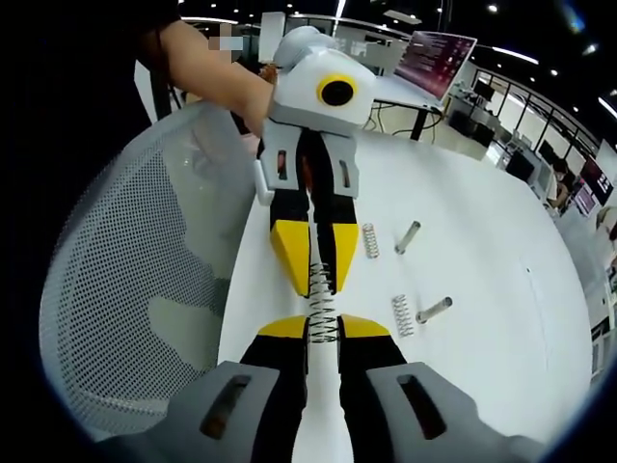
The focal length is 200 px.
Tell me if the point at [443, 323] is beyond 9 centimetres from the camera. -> yes
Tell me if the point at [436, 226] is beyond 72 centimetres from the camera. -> no
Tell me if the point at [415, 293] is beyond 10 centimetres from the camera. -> yes
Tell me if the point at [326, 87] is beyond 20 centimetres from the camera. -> no
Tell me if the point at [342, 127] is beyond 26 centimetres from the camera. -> no
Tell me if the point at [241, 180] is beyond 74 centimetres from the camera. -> no
